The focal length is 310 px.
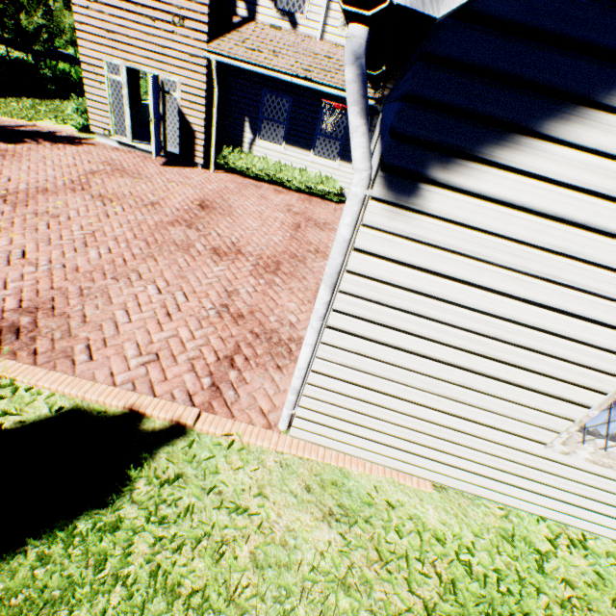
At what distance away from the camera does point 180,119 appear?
1003 cm

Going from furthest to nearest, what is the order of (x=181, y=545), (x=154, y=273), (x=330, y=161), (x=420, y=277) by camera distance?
(x=330, y=161) > (x=154, y=273) > (x=181, y=545) > (x=420, y=277)

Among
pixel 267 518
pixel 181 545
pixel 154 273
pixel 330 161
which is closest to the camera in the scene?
pixel 181 545

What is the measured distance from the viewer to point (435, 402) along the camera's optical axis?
2594mm

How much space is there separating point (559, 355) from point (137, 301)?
4.93 m

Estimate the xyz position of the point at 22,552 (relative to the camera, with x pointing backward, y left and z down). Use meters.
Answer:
(-2.08, 1.93, 1.65)

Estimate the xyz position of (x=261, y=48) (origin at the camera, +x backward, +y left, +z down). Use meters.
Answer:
(-8.92, 1.35, -7.51)

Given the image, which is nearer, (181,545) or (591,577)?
(181,545)

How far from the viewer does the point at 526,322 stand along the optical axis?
2.05 m

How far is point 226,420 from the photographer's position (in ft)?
10.7

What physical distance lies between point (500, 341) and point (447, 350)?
35 centimetres

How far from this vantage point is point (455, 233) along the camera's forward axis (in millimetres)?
1835

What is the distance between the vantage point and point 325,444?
3.19 m

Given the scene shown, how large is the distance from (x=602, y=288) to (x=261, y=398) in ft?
10.4

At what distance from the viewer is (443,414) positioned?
2648mm

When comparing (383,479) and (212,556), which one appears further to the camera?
(383,479)

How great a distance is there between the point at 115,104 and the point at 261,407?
1313 centimetres

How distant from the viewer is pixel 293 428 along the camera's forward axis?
316cm

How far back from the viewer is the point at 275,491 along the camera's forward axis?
9.18 feet

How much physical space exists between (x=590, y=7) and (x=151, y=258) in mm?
5887

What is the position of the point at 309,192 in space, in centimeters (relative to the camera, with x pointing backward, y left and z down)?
(-1123, -5, -420)

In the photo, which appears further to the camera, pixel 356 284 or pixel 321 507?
pixel 321 507

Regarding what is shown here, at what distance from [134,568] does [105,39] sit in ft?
42.9
